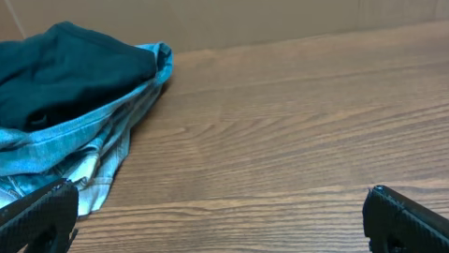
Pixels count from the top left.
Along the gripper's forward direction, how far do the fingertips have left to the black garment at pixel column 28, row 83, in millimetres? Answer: 211 millimetres from the fingertips.
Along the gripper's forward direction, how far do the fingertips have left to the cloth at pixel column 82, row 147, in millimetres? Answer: 173 millimetres from the fingertips.
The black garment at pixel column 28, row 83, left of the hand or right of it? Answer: From what I can see, left.
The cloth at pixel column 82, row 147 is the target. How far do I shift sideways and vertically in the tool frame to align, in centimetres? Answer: It's 14.0 centimetres left and 11.2 centimetres down.
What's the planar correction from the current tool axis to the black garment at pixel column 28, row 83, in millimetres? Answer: It's 201 millimetres left and 60 millimetres down.
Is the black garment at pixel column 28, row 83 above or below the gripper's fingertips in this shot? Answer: The black garment at pixel column 28, row 83 appears above the gripper's fingertips in the shot.
